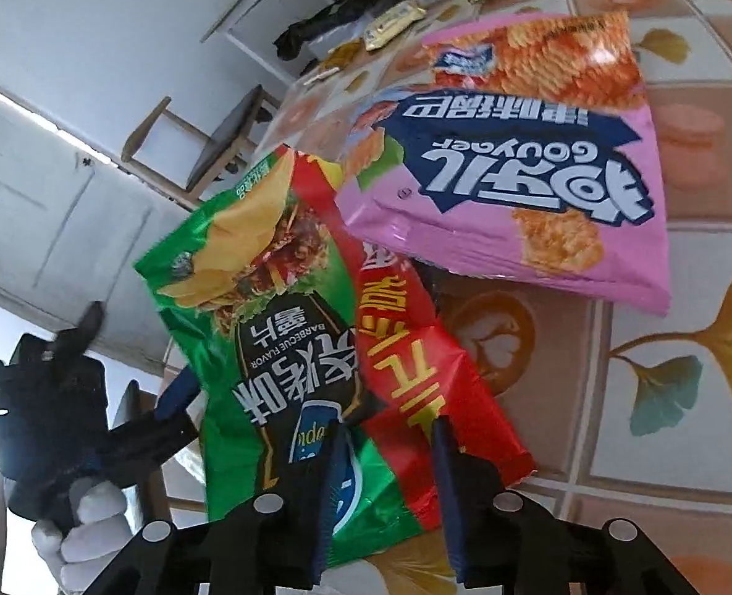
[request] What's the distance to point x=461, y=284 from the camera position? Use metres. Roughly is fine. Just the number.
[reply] 0.15
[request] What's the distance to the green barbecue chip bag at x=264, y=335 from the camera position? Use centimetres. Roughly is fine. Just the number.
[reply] 17
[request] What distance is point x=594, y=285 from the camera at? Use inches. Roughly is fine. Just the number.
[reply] 4
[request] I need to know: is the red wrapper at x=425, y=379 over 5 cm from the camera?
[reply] yes
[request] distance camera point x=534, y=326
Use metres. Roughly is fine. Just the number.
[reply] 0.12
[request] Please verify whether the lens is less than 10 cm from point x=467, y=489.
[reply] yes
